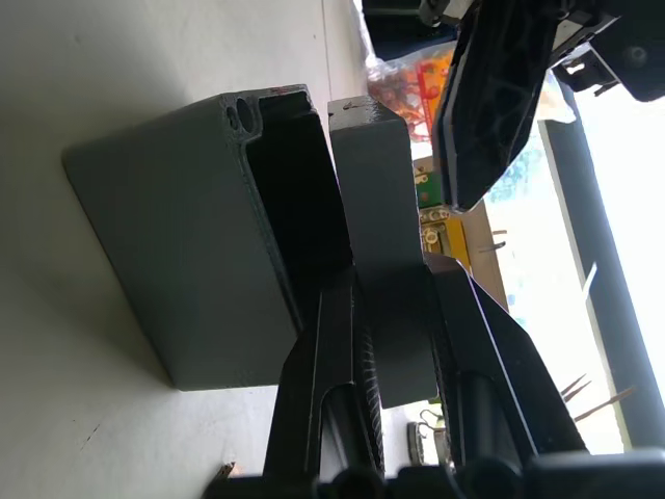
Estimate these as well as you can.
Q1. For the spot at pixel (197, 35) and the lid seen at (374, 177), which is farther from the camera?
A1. The spot at pixel (197, 35)

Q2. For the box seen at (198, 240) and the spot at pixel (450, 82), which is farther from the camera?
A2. The spot at pixel (450, 82)

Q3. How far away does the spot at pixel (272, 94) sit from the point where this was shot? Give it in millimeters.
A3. 106 millimeters

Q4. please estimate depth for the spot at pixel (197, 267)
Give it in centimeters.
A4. 9.9 centimeters

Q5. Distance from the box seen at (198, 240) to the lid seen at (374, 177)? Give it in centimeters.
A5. 4.5 centimeters

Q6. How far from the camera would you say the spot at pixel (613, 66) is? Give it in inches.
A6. 6.0 inches

